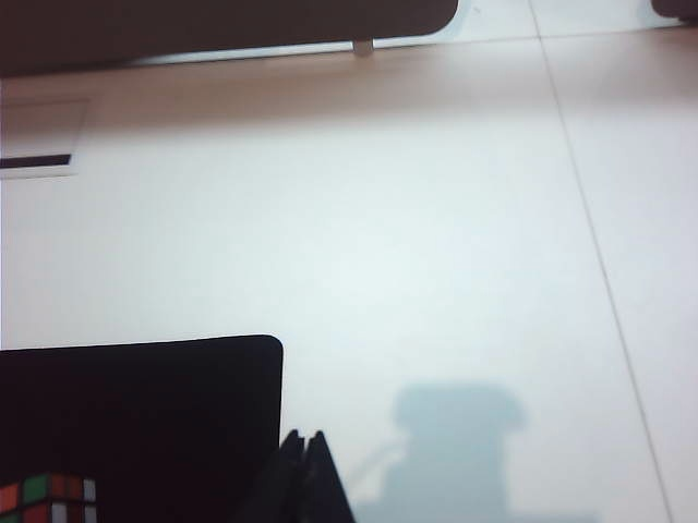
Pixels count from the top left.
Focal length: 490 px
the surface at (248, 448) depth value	15 in
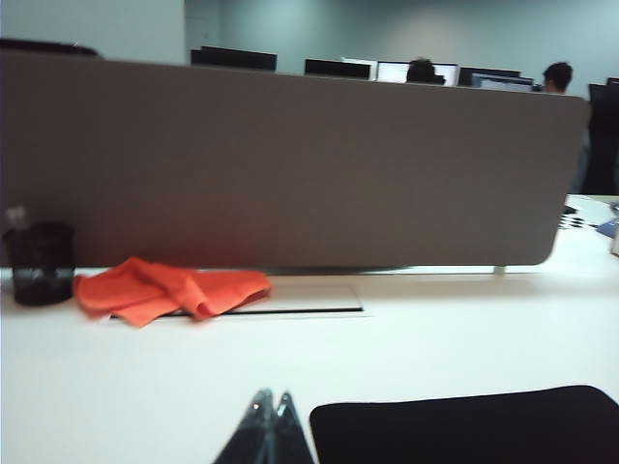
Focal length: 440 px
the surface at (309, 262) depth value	31 in
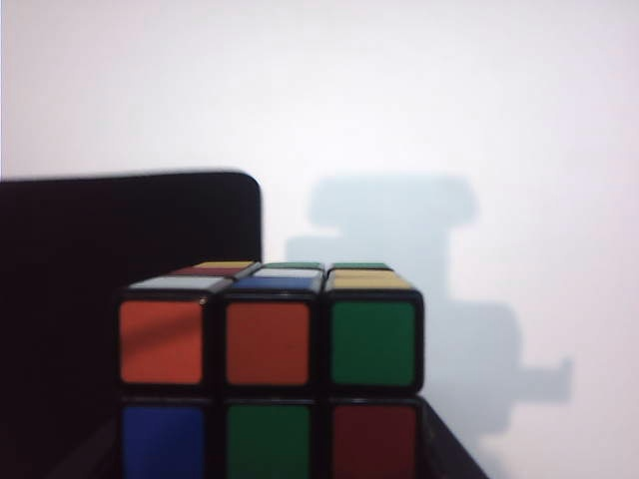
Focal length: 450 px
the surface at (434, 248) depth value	9 in
